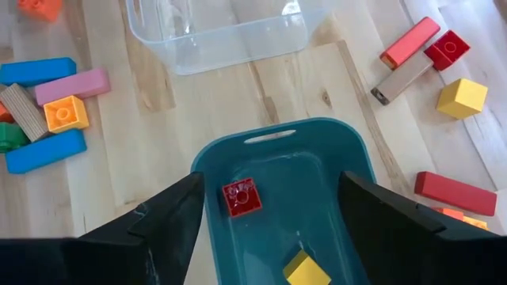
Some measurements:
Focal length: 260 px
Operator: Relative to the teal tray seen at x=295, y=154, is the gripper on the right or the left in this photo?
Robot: Left
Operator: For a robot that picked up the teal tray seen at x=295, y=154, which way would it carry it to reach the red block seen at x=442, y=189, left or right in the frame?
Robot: Right
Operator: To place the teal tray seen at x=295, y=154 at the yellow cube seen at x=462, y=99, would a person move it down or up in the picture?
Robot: Up
